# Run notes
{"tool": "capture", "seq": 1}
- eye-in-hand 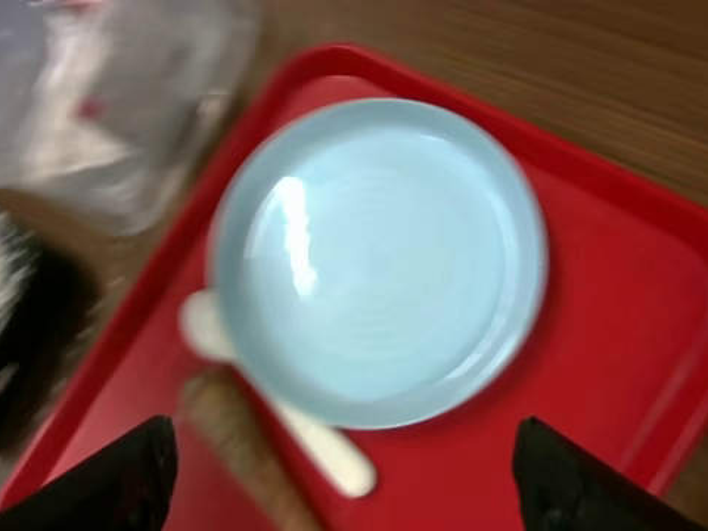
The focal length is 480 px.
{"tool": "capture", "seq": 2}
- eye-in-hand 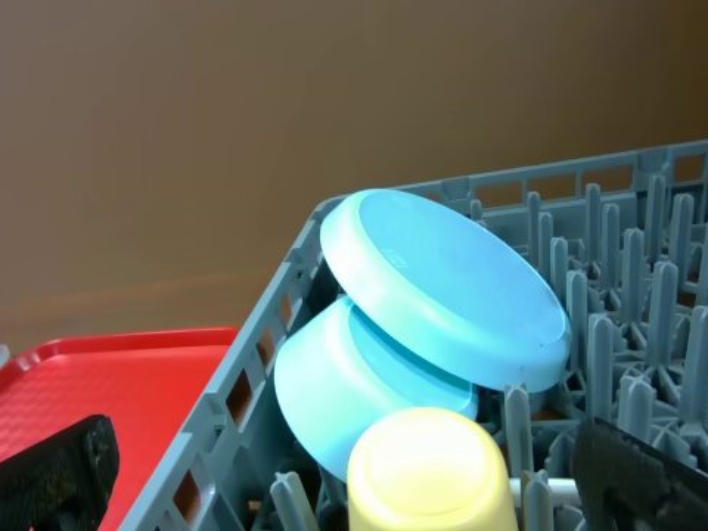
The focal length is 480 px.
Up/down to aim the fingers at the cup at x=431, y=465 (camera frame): down
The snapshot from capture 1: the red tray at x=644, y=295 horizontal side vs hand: right
